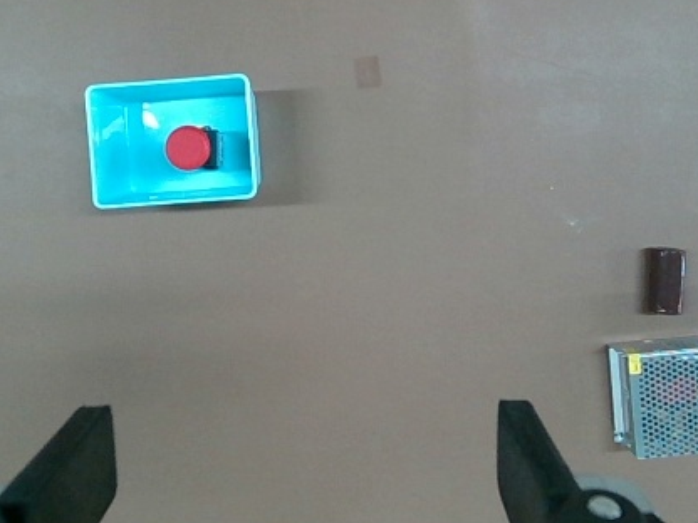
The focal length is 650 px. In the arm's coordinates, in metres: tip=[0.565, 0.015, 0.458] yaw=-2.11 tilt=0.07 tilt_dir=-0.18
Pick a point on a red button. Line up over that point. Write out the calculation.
Red button: pixel (190, 141)
Going straight down, the gripper lands at: (353, 226)
Offset right in the picture ≈ -0.134 m
Offset up in the picture ≈ 0.084 m
Picture right, in the arm's axes = (cos(yaw), sin(yaw)) = (cos(-2.11), sin(-2.11)) = (-0.513, -0.858)
Picture up, in the arm's axes = (-sin(yaw), cos(yaw)) = (0.858, -0.513)
Move = offset right × picture right + offset up × picture up = -0.134 × (-0.513, -0.858) + 0.084 × (0.858, -0.513) = (0.141, 0.072) m
Goal = tip + move = (0.565, 0.015) + (0.141, 0.072) = (0.706, 0.087) m
Length of the move = √(0.141² + 0.072²) = 0.158 m
Lined up before the move (within 0.02 m)? 0.158 ≥ 0.02, so no
